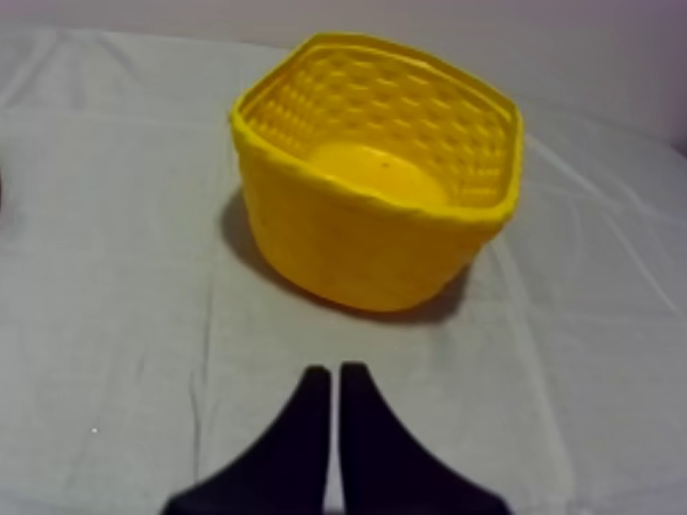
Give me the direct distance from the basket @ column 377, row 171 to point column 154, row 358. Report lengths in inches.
about 10.1 inches
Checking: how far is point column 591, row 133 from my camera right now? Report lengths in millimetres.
about 665 millimetres
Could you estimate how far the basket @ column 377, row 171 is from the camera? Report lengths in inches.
about 18.2 inches
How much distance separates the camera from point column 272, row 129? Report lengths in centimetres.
about 37.7 centimetres
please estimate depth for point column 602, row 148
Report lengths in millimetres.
about 641 millimetres
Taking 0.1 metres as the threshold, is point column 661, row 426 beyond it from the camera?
yes
